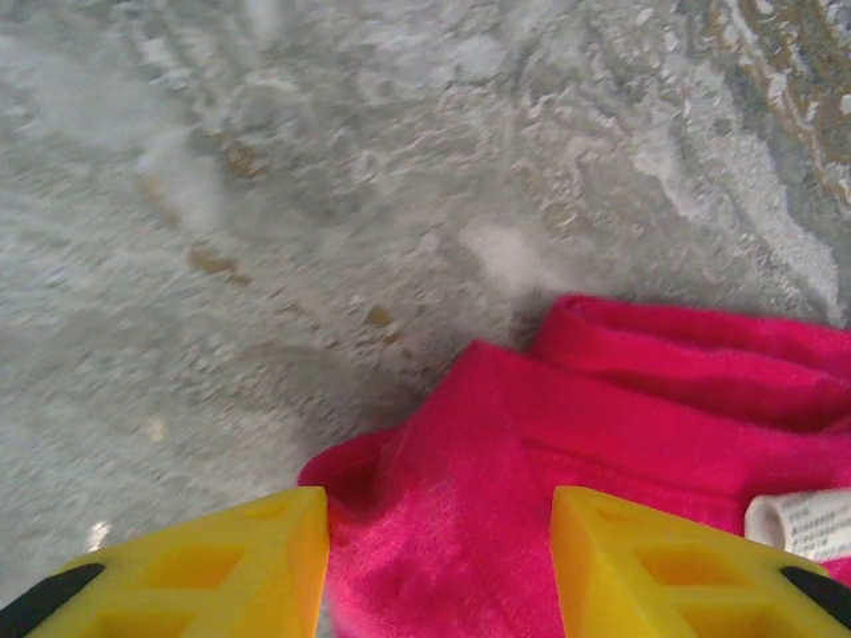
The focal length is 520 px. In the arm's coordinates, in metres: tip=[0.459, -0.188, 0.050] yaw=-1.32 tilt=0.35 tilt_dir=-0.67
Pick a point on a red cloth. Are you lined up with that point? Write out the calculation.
Red cloth: at (686, 412)
Spot straight below the gripper: (430, 498)
Offset right in the picture ≈ 0.058 m
Offset up in the picture ≈ 0.009 m
Picture right, in the arm's axes = (cos(yaw), sin(yaw)) = (cos(-1.32), sin(-1.32)) = (0.248, -0.969)
Picture up, in the arm's axes = (-sin(yaw), cos(yaw)) = (0.969, 0.248)
Move = offset right · picture right + offset up · picture up = 0.058 · (0.248, -0.969) + 0.009 · (0.969, 0.248) = (0.023, -0.054) m
New position = tip + move = (0.459, -0.188) + (0.023, -0.054) = (0.482, -0.242) m
Length of the move = √(0.023² + (-0.054)²) = 0.059 m
Lined up (within 0.02 m)? 0.059 ≥ 0.02, so no
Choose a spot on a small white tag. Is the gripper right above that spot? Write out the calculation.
Small white tag: at (807, 524)
Spot straight below the gripper: (430, 498)
Offset right in the picture ≈ 0.082 m
Offset up in the picture ≈ -0.014 m
Picture right, in the arm's axes = (cos(yaw), sin(yaw)) = (cos(-1.32), sin(-1.32)) = (0.248, -0.969)
Picture up, in the arm's axes = (-sin(yaw), cos(yaw)) = (0.969, 0.248)
Move = offset right · picture right + offset up · picture up = 0.082 · (0.248, -0.969) + (-0.014) · (0.969, 0.248) = (0.007, -0.083) m
New position = tip + move = (0.459, -0.188) + (0.007, -0.083) = (0.466, -0.271) m
Length of the move = √(0.007² + (-0.083)²) = 0.083 m
Lined up (within 0.02 m)? 0.083 ≥ 0.02, so no
